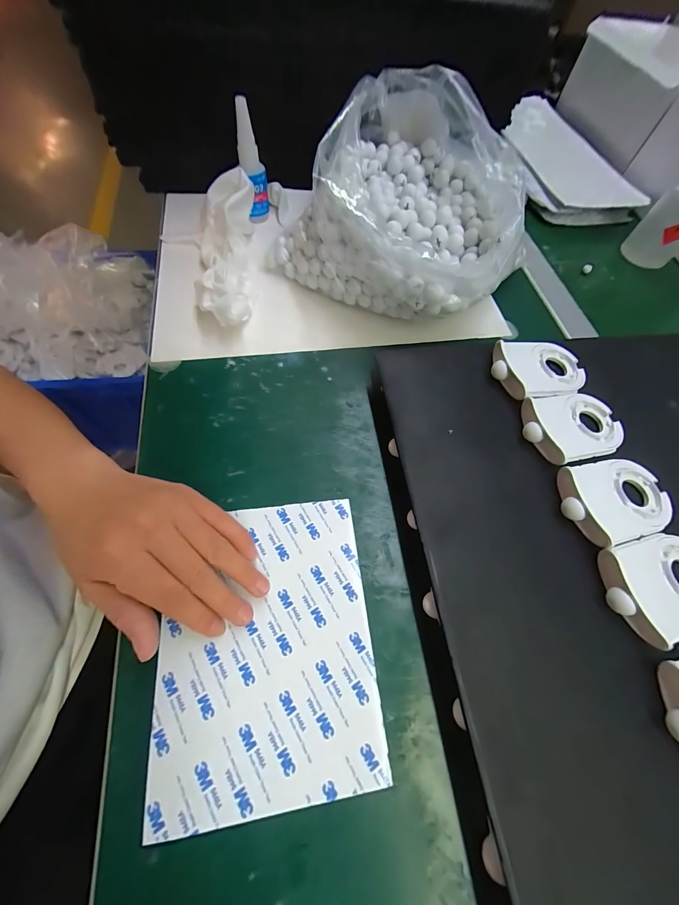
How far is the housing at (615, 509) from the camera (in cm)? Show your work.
Edge pixels: (560, 507), (672, 507)
Actual size ~ 8.2 cm
Size in the image = 672 - 560 = 112 px
Focal length ~ 320 px
Distance = focal length * actual size / size in the image = 320 * 8.2 / 112 = 23.4 cm
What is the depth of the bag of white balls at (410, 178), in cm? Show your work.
Edge pixels: (457, 72), (348, 305)
Actual size ~ 26.8 cm
Size in the image = sqrt((457 - 348)**2 + (305 - 72)**2) = 257 px
Distance = focal length * actual size / size in the image = 320 * 26.8 / 257 = 33.4 cm
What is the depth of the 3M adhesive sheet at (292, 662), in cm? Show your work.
Edge pixels: (262, 508), (262, 818)
Actual size ~ 20.6 cm
Size in the image = 818 - 508 = 310 px
Distance = focal length * actual size / size in the image = 320 * 20.6 / 310 = 21.3 cm
